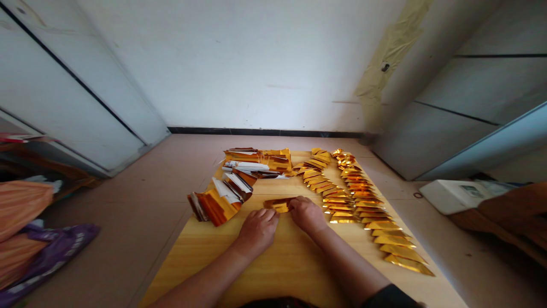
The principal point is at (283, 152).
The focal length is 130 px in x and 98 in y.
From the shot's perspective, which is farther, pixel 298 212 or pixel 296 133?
pixel 296 133

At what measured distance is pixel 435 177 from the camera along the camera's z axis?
3.911 feet

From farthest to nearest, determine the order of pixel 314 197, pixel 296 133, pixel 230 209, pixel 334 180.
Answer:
pixel 296 133 > pixel 334 180 > pixel 314 197 > pixel 230 209

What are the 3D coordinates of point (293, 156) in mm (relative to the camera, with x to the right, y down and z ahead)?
(44, 27, 609)

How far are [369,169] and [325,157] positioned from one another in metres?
1.028

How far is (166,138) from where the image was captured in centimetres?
161.1

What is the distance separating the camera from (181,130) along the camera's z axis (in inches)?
64.77

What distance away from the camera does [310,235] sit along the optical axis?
0.290m

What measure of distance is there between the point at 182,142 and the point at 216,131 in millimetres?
416

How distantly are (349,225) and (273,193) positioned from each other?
0.794ft

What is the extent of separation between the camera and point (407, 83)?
44.60 inches

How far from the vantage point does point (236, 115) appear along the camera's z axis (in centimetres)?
149.2

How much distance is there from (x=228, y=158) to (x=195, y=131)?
1.410 meters

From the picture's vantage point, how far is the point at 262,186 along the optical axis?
1.555 ft

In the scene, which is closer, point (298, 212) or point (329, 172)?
point (298, 212)

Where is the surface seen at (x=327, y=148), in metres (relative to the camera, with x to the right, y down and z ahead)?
(0.528, -0.064, 1.618)

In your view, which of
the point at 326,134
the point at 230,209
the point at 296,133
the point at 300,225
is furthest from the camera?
the point at 326,134

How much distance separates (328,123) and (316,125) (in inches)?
5.57

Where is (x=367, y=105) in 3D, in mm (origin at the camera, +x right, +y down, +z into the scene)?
(909, -672, 1461)

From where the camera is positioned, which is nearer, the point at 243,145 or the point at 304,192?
the point at 304,192

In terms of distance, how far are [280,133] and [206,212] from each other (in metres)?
1.506

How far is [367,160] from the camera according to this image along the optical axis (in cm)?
148.6

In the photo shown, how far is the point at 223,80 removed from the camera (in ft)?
4.324
